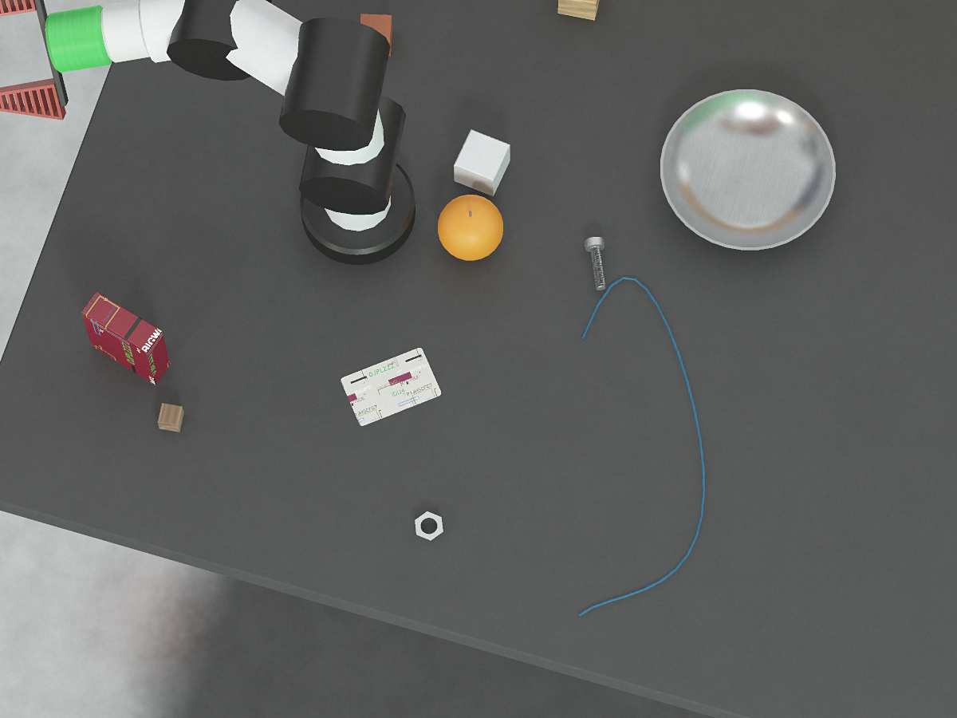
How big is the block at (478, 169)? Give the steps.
Real size ≈ 5.4 cm
Endpoints: (471, 188), (492, 137)
Size in pixels = √((492 - 471)² + (188 - 137)²) = 55 px
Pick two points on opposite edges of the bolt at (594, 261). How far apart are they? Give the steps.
Real size ≈ 5.2 cm
Endpoints: (594, 236), (596, 289)
Size in pixels = √((596 - 594)² + (289 - 236)²) = 53 px
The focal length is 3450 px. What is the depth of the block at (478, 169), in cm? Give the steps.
Distance = focal length · real size / size in pixels = 3450 · 5.4 / 55 = 338.7 cm
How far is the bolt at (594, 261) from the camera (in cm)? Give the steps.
Distance = focal length · real size / size in pixels = 3450 · 5.2 / 53 = 338.5 cm
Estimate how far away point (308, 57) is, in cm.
312.3
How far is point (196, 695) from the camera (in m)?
4.00
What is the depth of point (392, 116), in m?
3.27
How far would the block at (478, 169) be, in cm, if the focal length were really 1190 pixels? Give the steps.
Distance = focal length · real size / size in pixels = 1190 · 5.4 / 55 = 116.8 cm
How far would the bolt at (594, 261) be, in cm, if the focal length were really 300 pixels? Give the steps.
Distance = focal length · real size / size in pixels = 300 · 5.2 / 53 = 29.4 cm
